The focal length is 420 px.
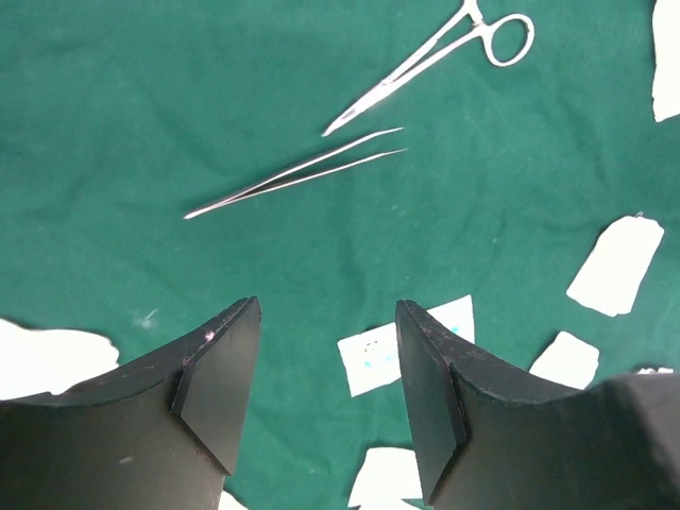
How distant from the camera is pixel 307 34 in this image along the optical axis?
196mm

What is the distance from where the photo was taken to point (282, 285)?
0.795 feet

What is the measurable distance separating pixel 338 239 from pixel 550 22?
165mm

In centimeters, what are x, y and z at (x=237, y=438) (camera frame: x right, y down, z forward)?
(-3.1, 5.2, 12.1)

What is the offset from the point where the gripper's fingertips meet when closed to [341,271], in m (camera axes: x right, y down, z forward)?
(0.005, -0.010, 0.099)

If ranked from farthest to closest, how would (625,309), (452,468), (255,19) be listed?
(625,309) > (255,19) > (452,468)

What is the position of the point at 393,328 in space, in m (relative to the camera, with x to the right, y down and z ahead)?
(0.033, 0.044, 0.271)

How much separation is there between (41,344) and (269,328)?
0.120m

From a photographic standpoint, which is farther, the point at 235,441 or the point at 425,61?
the point at 425,61

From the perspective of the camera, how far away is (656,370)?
1.167 feet

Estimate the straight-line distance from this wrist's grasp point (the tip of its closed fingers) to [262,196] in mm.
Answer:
95

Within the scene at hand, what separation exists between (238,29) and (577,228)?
241mm

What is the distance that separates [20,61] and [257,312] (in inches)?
5.86

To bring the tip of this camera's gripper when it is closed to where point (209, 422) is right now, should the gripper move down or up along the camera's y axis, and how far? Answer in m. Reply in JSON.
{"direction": "down", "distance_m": 0.022}

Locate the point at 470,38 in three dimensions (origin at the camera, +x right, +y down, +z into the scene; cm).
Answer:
(6.6, -11.6, 21.5)

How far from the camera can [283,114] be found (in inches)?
8.17

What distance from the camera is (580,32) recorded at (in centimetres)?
22.8

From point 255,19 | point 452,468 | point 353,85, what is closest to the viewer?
point 452,468

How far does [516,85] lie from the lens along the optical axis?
231 mm

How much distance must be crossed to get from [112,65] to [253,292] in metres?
0.130

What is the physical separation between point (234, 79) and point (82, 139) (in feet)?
0.247

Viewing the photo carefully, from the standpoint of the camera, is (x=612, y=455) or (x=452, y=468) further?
(x=452, y=468)

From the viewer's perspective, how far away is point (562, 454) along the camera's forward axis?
4.4 cm

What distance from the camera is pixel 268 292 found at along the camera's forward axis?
0.794ft

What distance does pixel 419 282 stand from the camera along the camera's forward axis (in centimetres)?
26.5

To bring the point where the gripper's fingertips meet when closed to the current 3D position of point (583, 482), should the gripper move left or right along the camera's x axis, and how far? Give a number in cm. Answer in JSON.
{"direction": "right", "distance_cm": 3.0}

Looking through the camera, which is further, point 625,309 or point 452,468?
point 625,309
